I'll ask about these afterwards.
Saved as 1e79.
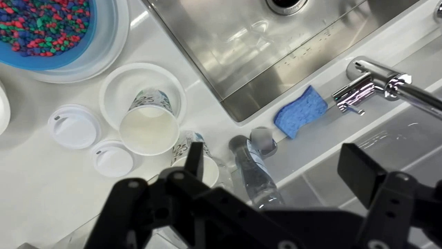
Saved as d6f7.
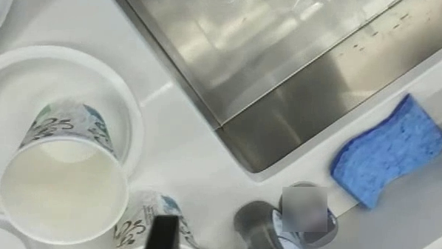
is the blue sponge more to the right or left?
Right
